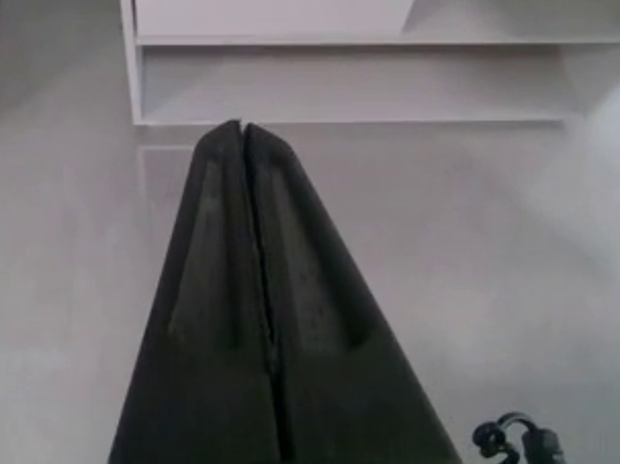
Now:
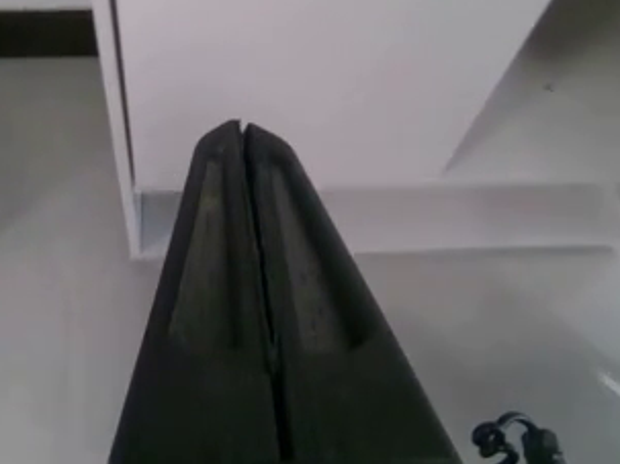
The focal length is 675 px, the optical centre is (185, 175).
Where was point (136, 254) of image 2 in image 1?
[137, 119]
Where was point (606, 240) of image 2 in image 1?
[557, 113]
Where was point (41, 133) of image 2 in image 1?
[54, 28]
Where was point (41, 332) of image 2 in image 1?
[56, 187]
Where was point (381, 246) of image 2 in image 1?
[357, 116]
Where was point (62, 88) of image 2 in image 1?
out of view
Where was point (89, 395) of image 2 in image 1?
[97, 237]
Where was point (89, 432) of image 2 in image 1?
[98, 265]
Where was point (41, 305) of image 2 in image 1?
[55, 166]
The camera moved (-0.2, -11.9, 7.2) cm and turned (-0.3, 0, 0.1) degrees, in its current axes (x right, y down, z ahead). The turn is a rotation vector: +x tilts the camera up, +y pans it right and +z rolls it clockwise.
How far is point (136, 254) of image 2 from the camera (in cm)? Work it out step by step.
Same point in image 1: (137, 119)
Lens distortion: small
With the camera's turn undone = (137, 119) rotated by (0.3, 0, -0.1) degrees = (137, 116)
Shift in y = 116 - 254 = -138 px
Pixels from centre = 116 - 175 = -59 px
Depth = (focal length · move down - pixels from centre · move ahead) / shift = (675 · (-11.9) - (-59) · 7.2) / (-138) = (-8032.5 - (-424.8)) / (-138) = -7607.7 / (-138) = 55.1 cm
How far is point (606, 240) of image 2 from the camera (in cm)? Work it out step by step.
Same point in image 1: (557, 113)
Lens distortion: small
With the camera's turn undone = (557, 113) rotated by (0.3, 0, -0.1) degrees = (557, 109)
Shift in y = 109 - 240 = -131 px
Pixels from centre = 109 - 175 = -66 px
Depth = (focal length · move down - pixels from centre · move ahead) / shift = (675 · (-11.9) - (-66) · 7.2) / (-131) = (-8032.5 - (-475.2)) / (-131) = -7557.3 / (-131) = 57.7 cm
